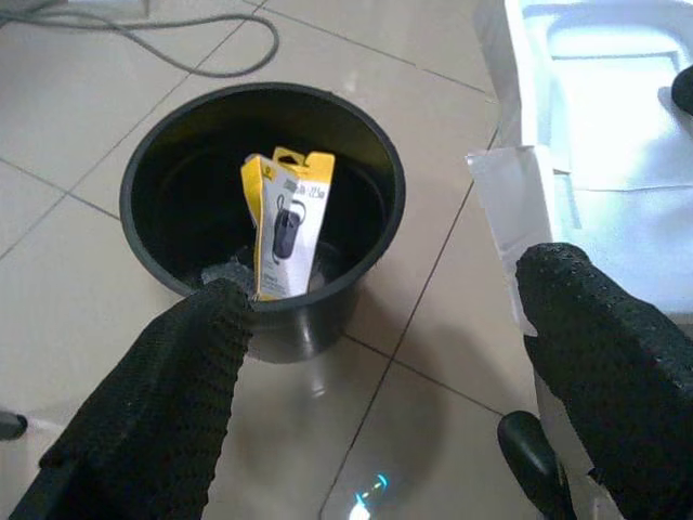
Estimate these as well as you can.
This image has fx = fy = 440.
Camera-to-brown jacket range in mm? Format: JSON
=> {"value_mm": null}
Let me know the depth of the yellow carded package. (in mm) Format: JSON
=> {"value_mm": 503}
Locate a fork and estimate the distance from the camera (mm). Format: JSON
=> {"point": null, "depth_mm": null}
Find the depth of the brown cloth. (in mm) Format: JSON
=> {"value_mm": null}
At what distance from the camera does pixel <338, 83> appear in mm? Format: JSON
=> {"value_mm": 841}
